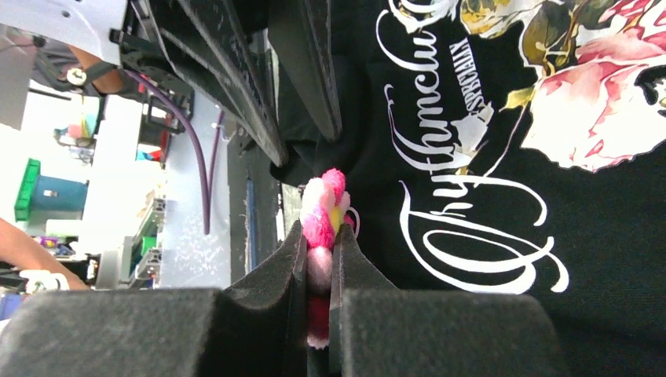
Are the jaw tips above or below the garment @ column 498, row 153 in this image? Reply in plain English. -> In the image, the jaw tips are below the garment @ column 498, row 153.
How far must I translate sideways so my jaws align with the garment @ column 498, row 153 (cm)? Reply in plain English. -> Maybe 8.1 centimetres right.
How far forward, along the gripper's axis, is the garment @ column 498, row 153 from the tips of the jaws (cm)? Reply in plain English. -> 3.5 centimetres in the pointing direction.
